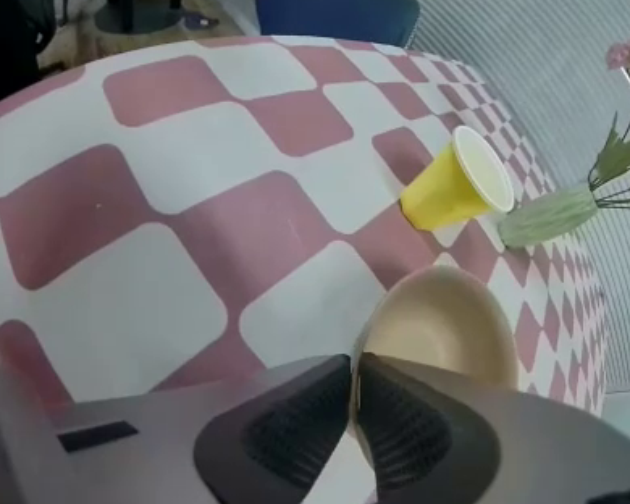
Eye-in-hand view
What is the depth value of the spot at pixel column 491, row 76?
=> About 56.2 centimeters.
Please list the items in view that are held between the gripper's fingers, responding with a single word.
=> Bowl
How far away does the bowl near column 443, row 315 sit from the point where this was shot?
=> About 13.9 centimeters.
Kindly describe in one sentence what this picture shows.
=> A gripper holds a cream-coloured bowl by its rim above a table with a pink and white checkered surface, on which a yellow cup and a pale green vase with a flower also stand.
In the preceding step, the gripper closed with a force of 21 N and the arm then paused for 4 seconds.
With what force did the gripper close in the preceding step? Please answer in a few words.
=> A force of 21 N
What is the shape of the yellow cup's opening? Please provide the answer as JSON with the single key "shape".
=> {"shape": "round"}
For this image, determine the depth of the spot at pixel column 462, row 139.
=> About 15.4 centimeters.
